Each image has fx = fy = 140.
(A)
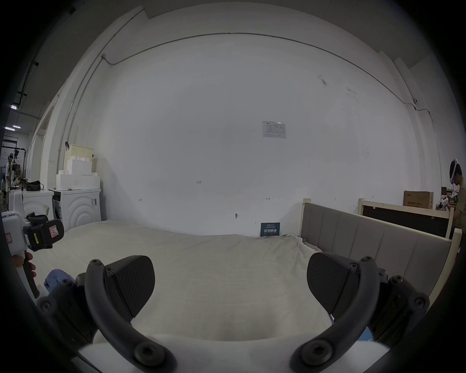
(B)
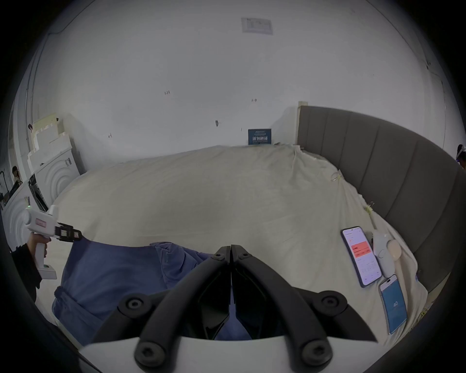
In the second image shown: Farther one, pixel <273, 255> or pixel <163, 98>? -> pixel <163, 98>
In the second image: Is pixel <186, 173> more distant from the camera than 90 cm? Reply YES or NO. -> NO
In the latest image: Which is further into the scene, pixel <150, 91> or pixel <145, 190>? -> pixel <150, 91>
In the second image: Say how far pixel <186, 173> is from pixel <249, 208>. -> 35.5 cm
